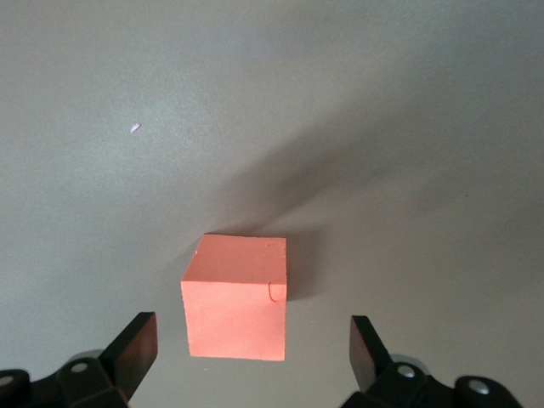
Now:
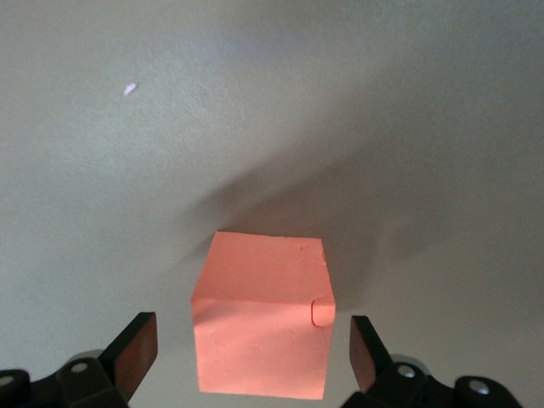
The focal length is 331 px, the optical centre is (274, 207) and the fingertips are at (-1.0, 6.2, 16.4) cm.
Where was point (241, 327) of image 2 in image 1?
[219, 303]
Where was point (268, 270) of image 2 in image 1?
[240, 261]
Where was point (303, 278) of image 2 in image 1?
[266, 266]
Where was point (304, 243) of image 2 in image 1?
[271, 241]
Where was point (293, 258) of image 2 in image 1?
[261, 252]
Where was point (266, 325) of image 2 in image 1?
[237, 300]
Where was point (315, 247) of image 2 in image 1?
[280, 244]
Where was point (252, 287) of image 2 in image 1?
[226, 273]
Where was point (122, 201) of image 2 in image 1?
[130, 212]
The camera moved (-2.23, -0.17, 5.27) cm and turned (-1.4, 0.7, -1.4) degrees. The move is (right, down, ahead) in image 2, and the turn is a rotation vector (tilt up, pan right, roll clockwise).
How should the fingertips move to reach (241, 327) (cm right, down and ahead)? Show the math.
Match in image 1: (219, 303)
Lens distortion: small
Without the rotation = (219, 303) rotated by (1.4, -0.7, 1.4) degrees = (213, 293)
Disparity in y = 293 - 327 = -34 px
Pixels from centre = 293 - 207 = 86 px
Depth = (focal length * move down - pixels from centre * move ahead) / disparity = (331 * (-0.17) - 86 * 5.27) / (-34) = (-56.27 - 453.22) / (-34) = -509.49 / (-34) = 15.0 cm
Right of the camera = (x - centre x) * depth / focal length = (241 - 274) * 15.0 / 331 = -1.5 cm
Down from the camera = (y - centre y) * depth / focal length = (327 - 207) * 15.0 / 331 = 5.4 cm
Offset = (right, down, depth) - fingertips = (-1.5, 5.4, 15.0) - (-1.0, 6.2, 16.4) = (-0.5, -0.8, -1.4) cm
Would the fingertips close on that exact spot? yes
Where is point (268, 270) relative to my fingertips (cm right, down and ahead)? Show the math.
Match in image 1: (240, 261)
Lens distortion: small
Without the rotation = (240, 261) rotated by (1.4, -0.7, 1.4) degrees = (235, 252)
Disparity in x = 235 - 268 = -33 px
Pixels from centre = 235 - 274 = -39 px
Depth = (focal length * move right - pixels from centre * move ahead) / disparity = (331 * (-2.23) - (-39) * 5.27) / (-33) = (-738.13 - (-205.53)) / (-33) = -532.6 / (-33) = 16.1 cm
Right of the camera = (x - centre x) * depth / focal length = (268 - 274) * 16.1 / 331 = -0.3 cm
Down from the camera = (y - centre y) * depth / focal length = (270 - 207) * 16.1 / 331 = 3.1 cm
Offset = (right, down, depth) - fingertips = (-0.3, 3.1, 16.1) - (-1.0, 6.2, 16.4) = (0.7, -3.1, -0.3) cm
Would the fingertips close on that exact spot? no
